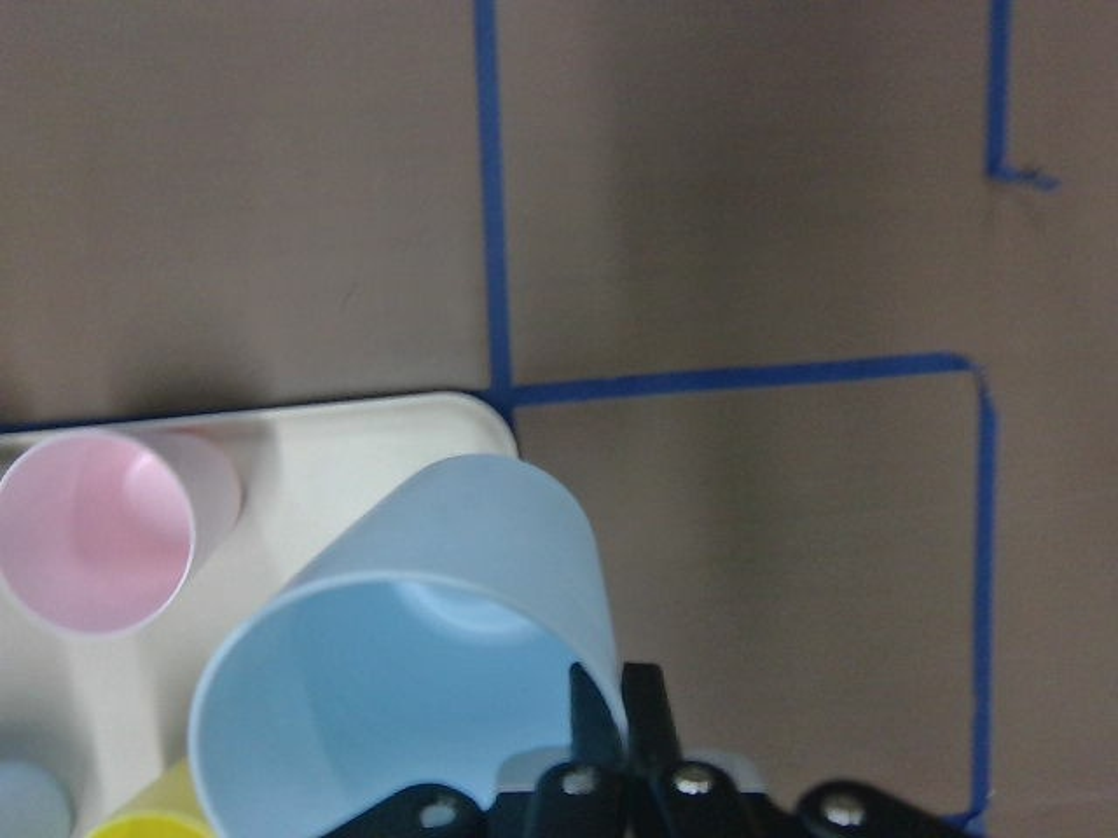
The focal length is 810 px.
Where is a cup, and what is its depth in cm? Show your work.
Position in the image: (110, 515)
Edge pixels: (120, 433), (120, 631)
Apparent size = 631 - 433 = 198 px
True size ≈ 8.2 cm
Depth = focal length × true size / apparent size = 810 × 8.2 / 198 = 33.5 cm
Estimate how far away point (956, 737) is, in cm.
40.5
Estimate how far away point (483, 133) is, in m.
0.358
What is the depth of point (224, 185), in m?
0.357
